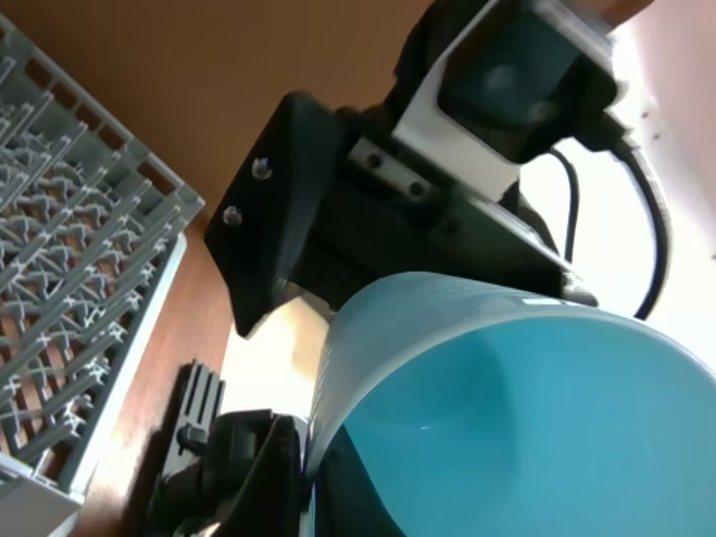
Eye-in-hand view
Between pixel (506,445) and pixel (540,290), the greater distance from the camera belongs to pixel (540,290).
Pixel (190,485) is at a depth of 45.1 centimetres.
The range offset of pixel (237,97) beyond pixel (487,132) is 54.0 centimetres.
